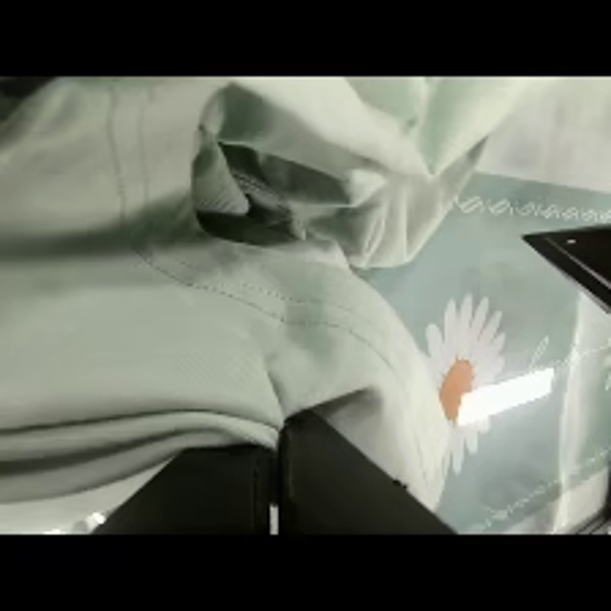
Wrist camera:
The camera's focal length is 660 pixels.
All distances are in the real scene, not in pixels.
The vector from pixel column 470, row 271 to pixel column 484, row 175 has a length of 55 mm.
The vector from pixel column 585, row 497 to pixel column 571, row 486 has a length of 39 mm.
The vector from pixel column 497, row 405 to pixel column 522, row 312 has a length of 64 mm.
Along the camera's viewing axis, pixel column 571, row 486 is 562 mm out.
